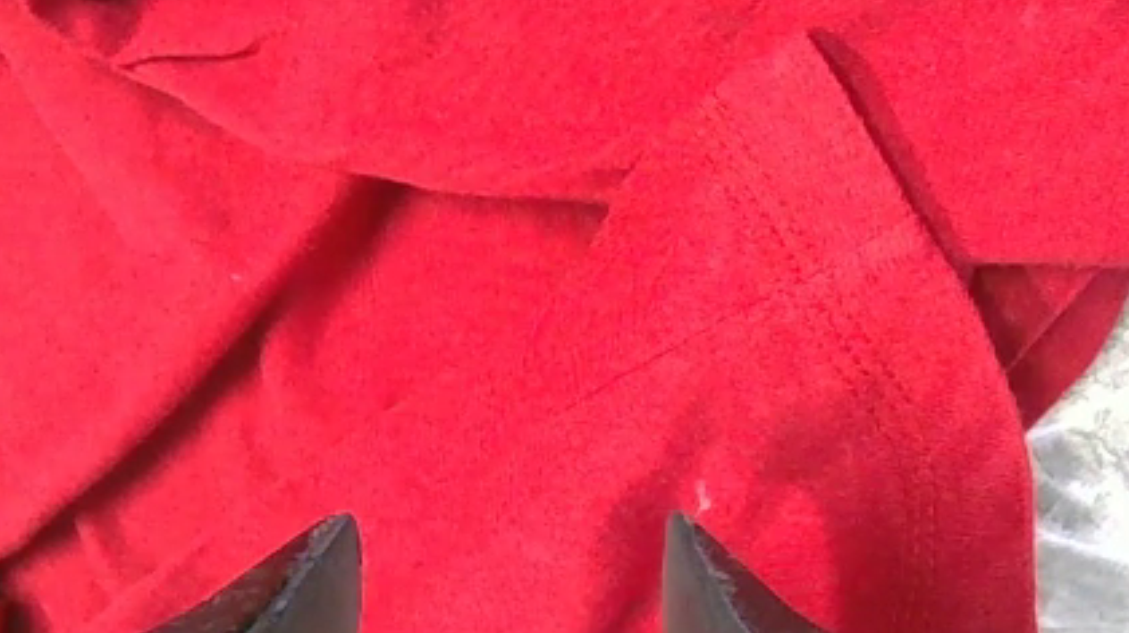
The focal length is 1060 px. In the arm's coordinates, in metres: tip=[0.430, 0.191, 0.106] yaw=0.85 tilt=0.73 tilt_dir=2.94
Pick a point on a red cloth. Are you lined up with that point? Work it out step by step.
Red cloth: pixel (502, 164)
Spot straight below the gripper: (631, 448)
Error right in the image ≈ -0.030 m
Error up in the image ≈ 0.051 m
Image right, in the arm's axes = (cos(yaw), sin(yaw)) = (cos(0.85), sin(0.85)) = (0.660, 0.751)
Image up, in the arm's axes = (-sin(yaw), cos(yaw)) = (-0.751, 0.660)
Move = error right × image right + error up × image up = -0.030 × (0.660, 0.751) + 0.051 × (-0.751, 0.660) = (-0.058, 0.011) m
Target = tip + move = (0.430, 0.191) + (-0.058, 0.011) = (0.372, 0.202) m
Distance to move = √((-0.058)² + 0.011²) = 0.059 m
Lined up (within 0.02 m)? 0.059 ≥ 0.02, so no
